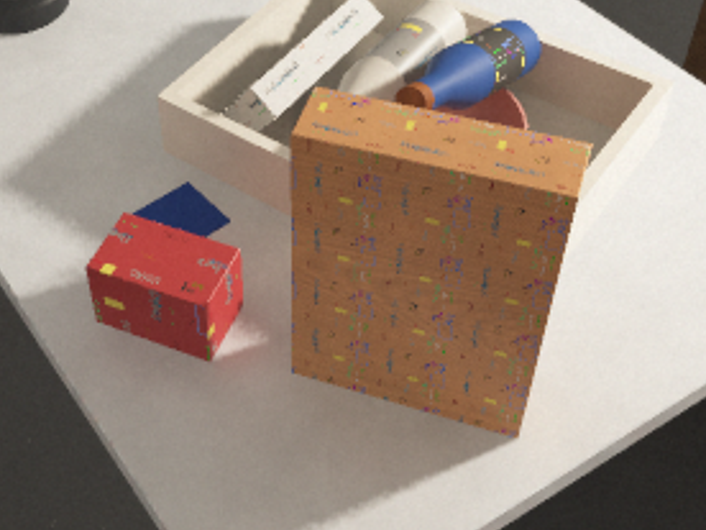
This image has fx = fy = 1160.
Estimate the true distance between point [136, 42] and the box at [425, 254]. In mm, please. Leave out the unit.
599

dist the tile at [185, 211] to the bottle at [474, 67]? In mm, please. Leave out the unit.
306

What distance separates the tile at [185, 211] from the camera? In mm, please. Leave out the unit.
1128

i need the depth for the bottle at [474, 67]
In mm, please. Leave out the unit.
1080

